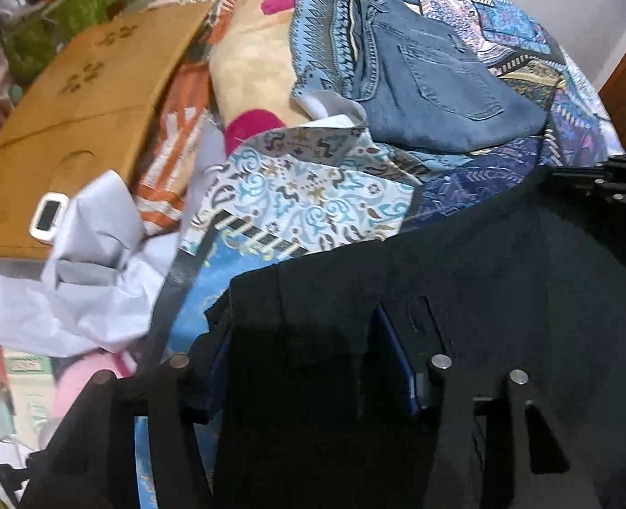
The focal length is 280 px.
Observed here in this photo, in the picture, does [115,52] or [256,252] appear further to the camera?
[115,52]

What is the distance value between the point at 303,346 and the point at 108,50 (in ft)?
1.62

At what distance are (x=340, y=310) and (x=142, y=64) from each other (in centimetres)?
37.0

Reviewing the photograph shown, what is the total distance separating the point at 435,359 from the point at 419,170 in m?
0.17

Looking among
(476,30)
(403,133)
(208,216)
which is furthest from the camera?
(476,30)

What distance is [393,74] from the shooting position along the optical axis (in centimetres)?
24.1

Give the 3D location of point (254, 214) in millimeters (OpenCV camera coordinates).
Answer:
(-35, -24, 162)

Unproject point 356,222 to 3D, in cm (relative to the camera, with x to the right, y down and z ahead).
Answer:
(2.8, -2.1, 17.6)

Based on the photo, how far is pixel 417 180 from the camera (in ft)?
0.63

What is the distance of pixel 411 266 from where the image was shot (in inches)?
4.59

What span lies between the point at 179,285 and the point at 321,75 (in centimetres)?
19.1

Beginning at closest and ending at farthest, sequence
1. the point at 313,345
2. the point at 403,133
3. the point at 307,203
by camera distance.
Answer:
the point at 313,345 → the point at 307,203 → the point at 403,133

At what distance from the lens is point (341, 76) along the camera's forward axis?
0.824ft

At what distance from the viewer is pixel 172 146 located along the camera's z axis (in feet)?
0.81

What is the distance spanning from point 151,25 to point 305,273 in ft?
1.65

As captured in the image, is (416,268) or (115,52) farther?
(115,52)

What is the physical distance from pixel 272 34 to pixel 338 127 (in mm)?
207

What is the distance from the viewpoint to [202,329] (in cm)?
13.4

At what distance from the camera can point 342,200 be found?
0.18 m

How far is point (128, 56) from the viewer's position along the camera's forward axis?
24.6cm

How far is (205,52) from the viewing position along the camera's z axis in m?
0.36

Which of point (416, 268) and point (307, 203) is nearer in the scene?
point (416, 268)

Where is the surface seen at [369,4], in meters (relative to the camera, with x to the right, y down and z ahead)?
(0.085, -0.361, 0.275)
